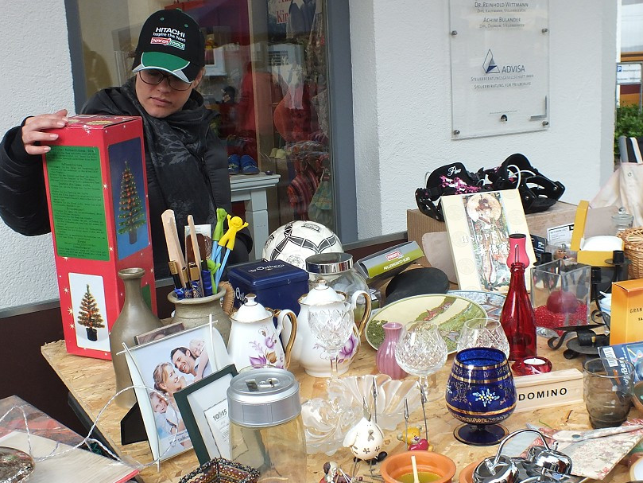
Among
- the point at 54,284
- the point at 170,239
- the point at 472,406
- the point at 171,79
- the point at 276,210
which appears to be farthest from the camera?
the point at 276,210

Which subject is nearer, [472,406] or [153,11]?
[472,406]

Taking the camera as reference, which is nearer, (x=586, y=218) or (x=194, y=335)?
(x=194, y=335)

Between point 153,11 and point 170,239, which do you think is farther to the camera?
point 153,11

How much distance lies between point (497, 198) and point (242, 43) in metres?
1.97

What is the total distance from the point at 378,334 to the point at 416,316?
0.15m

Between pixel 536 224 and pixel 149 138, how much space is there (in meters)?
1.38

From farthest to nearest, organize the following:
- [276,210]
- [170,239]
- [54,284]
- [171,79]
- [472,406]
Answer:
1. [276,210]
2. [54,284]
3. [171,79]
4. [170,239]
5. [472,406]

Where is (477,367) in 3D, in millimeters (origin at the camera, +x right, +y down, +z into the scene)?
(307, 248, 1470)

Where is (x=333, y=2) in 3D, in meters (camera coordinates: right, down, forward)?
(0.06, -1.26, 3.97)

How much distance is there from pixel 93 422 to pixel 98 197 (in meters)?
0.57

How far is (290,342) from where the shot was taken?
1772mm

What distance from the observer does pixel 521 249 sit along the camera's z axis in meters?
2.33

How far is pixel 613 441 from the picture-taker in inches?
54.7

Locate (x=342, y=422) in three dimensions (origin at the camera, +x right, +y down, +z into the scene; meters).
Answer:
(0.04, 0.37, 1.52)

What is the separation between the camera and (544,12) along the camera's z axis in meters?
4.37

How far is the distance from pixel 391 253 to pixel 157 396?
1009 millimetres

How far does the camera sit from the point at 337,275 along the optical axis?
76.6 inches

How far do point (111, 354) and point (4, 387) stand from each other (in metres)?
0.63

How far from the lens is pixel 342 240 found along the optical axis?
427 cm

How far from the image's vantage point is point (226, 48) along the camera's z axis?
3867 millimetres

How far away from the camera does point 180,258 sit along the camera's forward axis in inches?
71.4

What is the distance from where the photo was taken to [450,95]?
4.14 m
